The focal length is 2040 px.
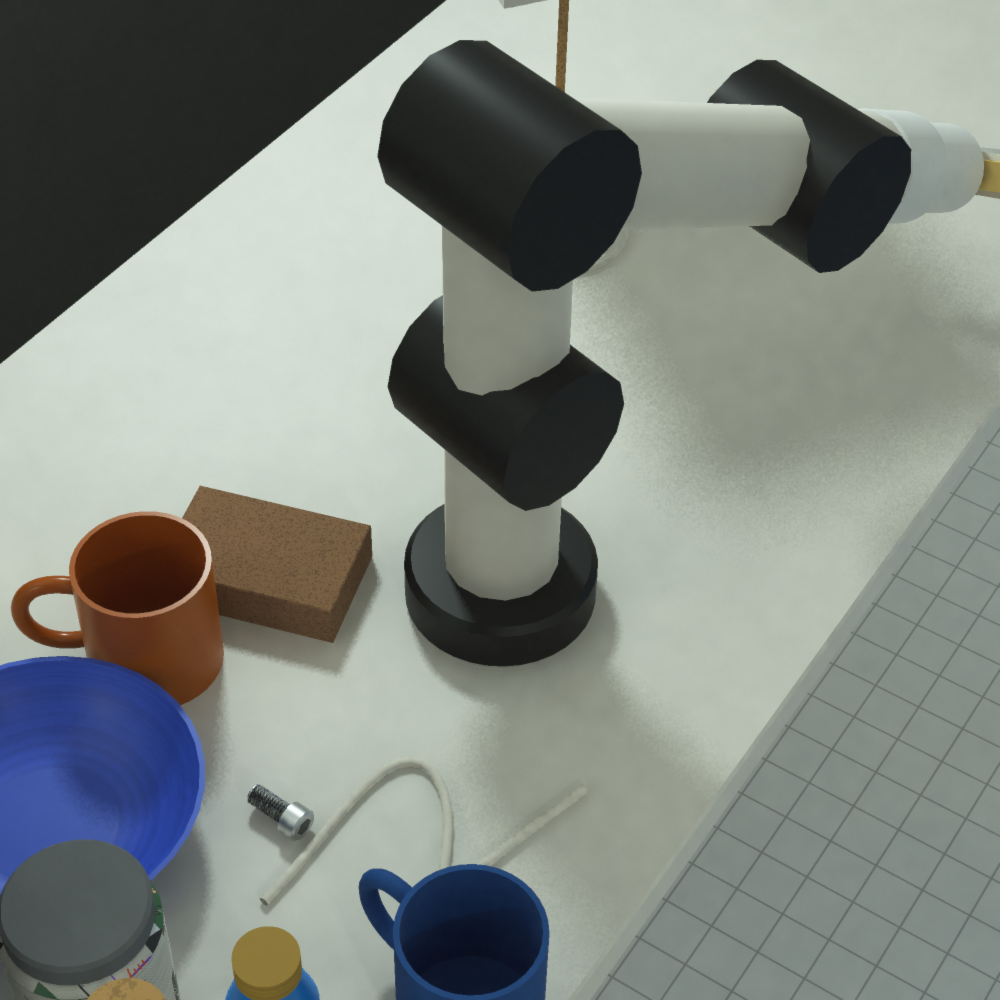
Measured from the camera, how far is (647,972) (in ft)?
6.841

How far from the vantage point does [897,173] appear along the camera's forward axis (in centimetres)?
112.9

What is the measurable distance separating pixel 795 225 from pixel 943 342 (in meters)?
0.296

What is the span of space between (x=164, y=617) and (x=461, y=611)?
6.68 inches

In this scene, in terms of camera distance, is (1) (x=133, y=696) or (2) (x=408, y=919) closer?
(2) (x=408, y=919)

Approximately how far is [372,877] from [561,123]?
37.2cm

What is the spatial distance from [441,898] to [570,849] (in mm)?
116

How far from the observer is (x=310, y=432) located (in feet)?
4.249

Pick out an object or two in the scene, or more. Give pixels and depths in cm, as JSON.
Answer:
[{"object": "bolt", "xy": [282, 812], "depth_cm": 108.3}]

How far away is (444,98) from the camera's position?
3.100ft

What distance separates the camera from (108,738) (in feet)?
3.663

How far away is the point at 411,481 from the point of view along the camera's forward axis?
1.267 m

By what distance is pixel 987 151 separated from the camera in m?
1.331

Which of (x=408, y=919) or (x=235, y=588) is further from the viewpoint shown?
(x=235, y=588)

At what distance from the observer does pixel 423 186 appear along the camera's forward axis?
956mm

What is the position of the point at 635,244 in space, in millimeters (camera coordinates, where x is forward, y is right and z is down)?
(1426, 95, -179)

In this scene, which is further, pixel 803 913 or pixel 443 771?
pixel 803 913

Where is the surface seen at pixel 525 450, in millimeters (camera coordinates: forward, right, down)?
(1038, 13, -25)
